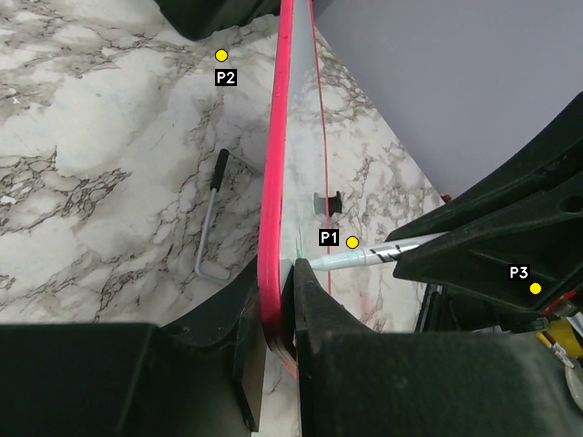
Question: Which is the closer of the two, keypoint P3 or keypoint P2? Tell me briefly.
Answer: Should be keypoint P3.

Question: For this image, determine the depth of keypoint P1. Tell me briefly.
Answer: 49.1 centimetres or so.

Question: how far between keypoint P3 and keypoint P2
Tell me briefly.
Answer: Roughly 44.2 centimetres in a straight line.

